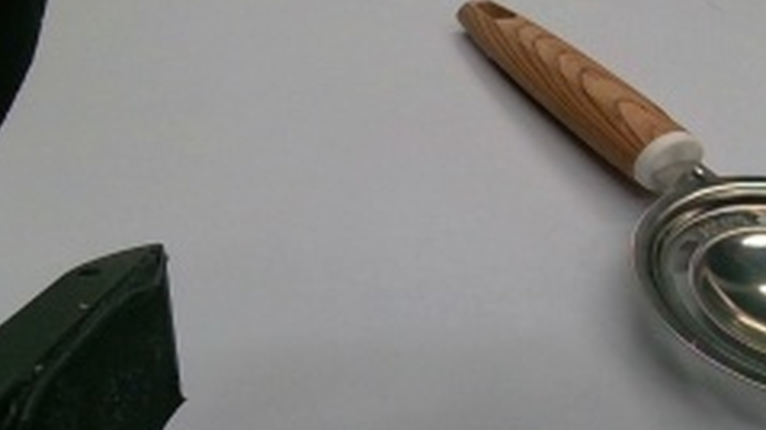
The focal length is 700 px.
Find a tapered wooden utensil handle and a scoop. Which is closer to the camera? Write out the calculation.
Tapered wooden utensil handle: at (607, 113), depth ≈ 19.6 cm
Scoop: at (725, 232), depth ≈ 16.4 cm
Depths: 16.4 < 19.6
Closer to the camera: scoop
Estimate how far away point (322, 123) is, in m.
0.23
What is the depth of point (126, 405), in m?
0.09
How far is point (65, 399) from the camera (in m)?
0.07
